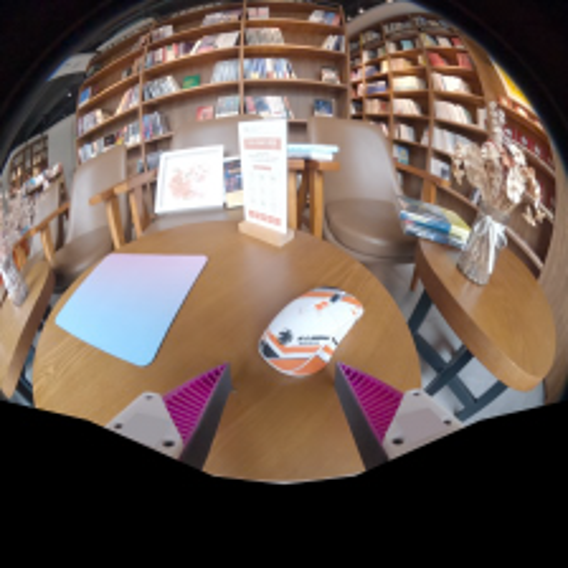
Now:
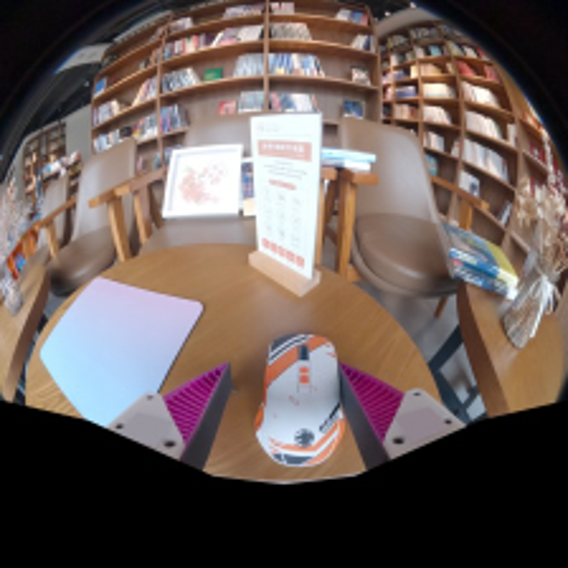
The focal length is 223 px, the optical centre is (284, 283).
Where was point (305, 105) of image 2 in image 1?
[278, 106]
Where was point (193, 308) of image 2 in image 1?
[198, 261]
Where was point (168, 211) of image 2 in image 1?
[160, 207]
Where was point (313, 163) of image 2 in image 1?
[282, 151]
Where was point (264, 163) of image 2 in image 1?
[249, 154]
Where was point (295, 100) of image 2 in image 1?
[269, 102]
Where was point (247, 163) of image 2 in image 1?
[228, 162]
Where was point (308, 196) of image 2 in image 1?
[280, 173]
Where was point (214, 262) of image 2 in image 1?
[211, 232]
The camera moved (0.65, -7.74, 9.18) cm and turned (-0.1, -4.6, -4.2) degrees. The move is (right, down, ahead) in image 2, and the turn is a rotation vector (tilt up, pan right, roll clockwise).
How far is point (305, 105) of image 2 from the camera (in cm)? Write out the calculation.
Match in image 1: (278, 106)
Lens distortion: too large to triangulate
Depth: about 121.5 cm
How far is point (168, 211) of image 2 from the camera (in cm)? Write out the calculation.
Match in image 1: (160, 207)
Lens distortion: too large to triangulate
Depth: about 69.5 cm
